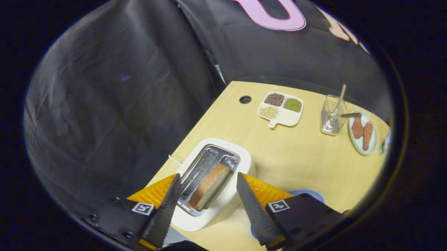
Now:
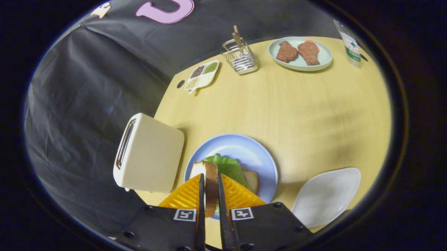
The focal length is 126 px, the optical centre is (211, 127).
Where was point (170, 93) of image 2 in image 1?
[229, 104]
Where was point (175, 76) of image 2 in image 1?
[233, 83]
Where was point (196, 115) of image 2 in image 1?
[272, 155]
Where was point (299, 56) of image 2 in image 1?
[362, 137]
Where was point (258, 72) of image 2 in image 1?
[335, 138]
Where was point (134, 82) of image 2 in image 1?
[186, 69]
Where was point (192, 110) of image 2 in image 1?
[266, 146]
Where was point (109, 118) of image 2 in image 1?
[139, 99]
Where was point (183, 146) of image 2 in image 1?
hidden
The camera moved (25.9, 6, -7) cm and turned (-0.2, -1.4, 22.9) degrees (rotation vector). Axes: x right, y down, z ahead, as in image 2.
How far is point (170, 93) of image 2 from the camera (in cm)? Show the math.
Same point in image 1: (229, 104)
Lens distortion: too large to triangulate
Depth ≈ 63.8 cm
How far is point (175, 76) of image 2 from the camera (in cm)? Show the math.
Same point in image 1: (233, 83)
Lens distortion: too large to triangulate
Depth ≈ 74.9 cm
